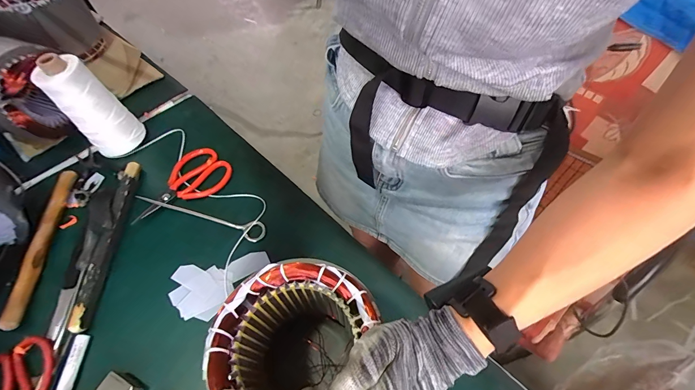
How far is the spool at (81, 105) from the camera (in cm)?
52.2
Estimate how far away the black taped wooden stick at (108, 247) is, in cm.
49.1
